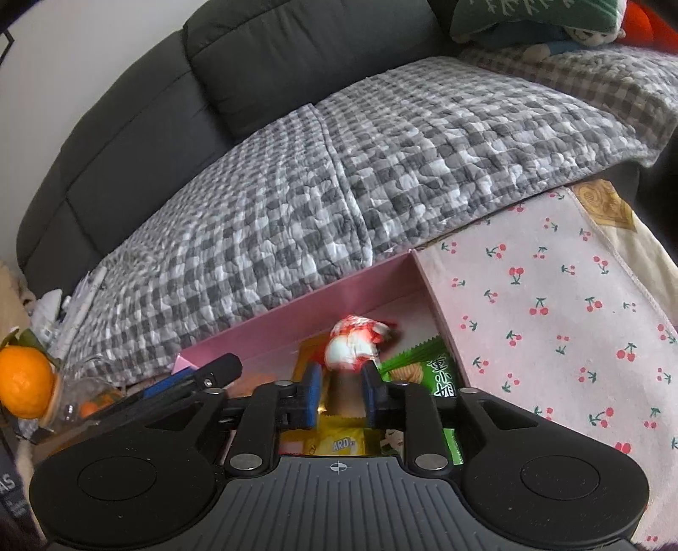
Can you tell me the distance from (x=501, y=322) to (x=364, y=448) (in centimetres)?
12.7

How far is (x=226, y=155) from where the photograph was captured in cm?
61.1

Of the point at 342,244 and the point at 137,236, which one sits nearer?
the point at 342,244

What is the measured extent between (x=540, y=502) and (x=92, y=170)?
1.05 metres

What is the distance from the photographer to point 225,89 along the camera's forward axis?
0.57 meters

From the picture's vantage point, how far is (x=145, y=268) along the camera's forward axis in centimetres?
42.7

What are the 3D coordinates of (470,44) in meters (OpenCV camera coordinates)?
(0.278, -0.526, 0.472)

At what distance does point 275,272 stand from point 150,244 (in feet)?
1.29

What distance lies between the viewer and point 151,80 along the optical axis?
1.885 ft

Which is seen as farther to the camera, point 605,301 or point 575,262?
point 575,262

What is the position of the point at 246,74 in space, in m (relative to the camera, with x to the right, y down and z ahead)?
(-0.200, -0.470, 0.541)

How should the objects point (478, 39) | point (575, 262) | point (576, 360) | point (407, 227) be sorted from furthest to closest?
1. point (478, 39)
2. point (407, 227)
3. point (575, 262)
4. point (576, 360)

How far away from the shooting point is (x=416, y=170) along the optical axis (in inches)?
10.28

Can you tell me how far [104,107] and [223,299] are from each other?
0.83 meters

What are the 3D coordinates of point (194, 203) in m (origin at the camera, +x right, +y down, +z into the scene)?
(-0.260, -0.160, 0.508)

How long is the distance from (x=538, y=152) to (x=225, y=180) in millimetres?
471

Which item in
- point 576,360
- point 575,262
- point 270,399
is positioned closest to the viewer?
point 270,399

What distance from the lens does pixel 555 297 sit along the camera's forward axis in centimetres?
19.0

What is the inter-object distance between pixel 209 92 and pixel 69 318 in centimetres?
72.7

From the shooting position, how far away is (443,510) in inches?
1.67

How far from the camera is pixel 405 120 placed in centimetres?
32.0

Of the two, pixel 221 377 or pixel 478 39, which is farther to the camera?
pixel 478 39

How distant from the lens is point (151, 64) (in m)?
0.56
